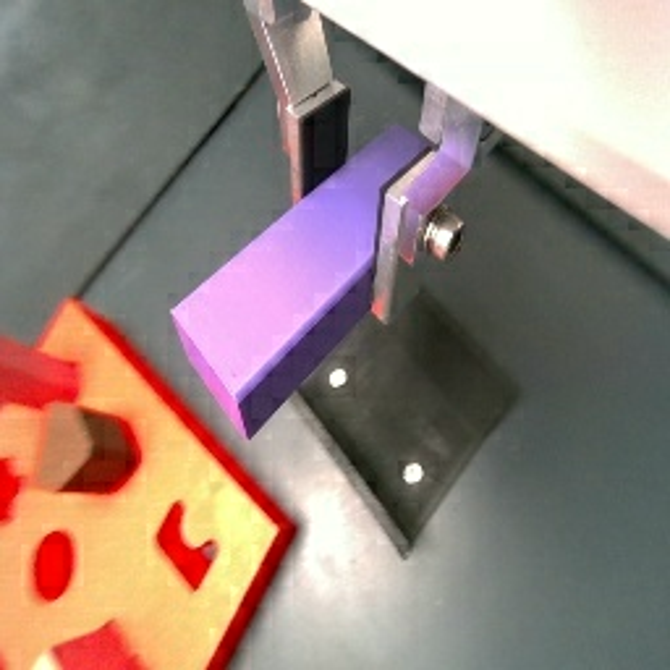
direct distance the surface at [558, 537]–the surface at [422, 459] (inches) = 4
closest to lens, the surface at [147, 286] or the surface at [524, 495] = surface at [524, 495]
the surface at [660, 310] / the surface at [524, 495] distance (inches) = 5
depth of the surface at [558, 537] (inches) = 11
camera range to the surface at [561, 315] (inches) = 12
the surface at [511, 302] distance to camera (inches) = 12
true distance the surface at [147, 286] to the surface at [561, 315] (inches) = 14
camera depth of the surface at [660, 310] (inches) = 11
